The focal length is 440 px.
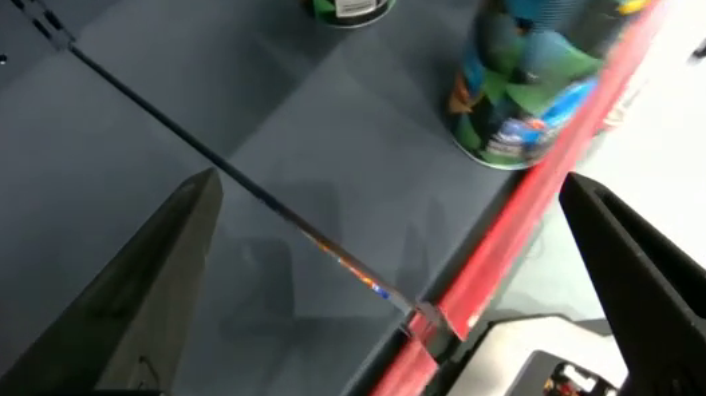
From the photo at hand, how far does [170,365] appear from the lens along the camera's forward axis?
0.300ft

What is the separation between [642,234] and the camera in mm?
101

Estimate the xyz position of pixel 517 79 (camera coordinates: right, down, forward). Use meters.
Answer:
(0.071, -0.051, 0.189)

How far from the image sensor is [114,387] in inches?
2.78

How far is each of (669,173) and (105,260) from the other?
4.837 feet

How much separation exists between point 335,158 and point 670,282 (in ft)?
0.61

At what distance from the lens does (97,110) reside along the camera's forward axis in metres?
0.28

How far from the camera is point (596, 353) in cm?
88.1

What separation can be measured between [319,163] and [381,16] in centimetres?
11.8

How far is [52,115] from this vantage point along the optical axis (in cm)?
27.5

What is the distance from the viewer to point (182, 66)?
0.29 metres

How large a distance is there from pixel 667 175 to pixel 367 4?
4.380 feet

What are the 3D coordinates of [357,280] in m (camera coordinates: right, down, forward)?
(0.002, 0.043, 0.229)

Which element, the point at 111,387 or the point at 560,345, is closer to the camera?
the point at 111,387

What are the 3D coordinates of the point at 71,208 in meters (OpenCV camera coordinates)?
(-0.158, 0.006, 0.251)

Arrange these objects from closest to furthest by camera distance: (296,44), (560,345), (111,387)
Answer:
(111,387) < (296,44) < (560,345)

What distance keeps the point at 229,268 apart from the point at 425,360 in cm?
11.3

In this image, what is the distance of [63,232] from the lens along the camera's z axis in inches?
9.65

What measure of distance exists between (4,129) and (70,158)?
0.162 ft

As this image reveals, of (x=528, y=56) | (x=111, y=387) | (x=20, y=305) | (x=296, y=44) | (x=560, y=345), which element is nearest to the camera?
(x=111, y=387)

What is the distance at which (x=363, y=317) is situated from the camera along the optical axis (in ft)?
0.72

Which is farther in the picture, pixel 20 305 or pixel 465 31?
pixel 465 31

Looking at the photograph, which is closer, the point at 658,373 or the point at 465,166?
the point at 658,373
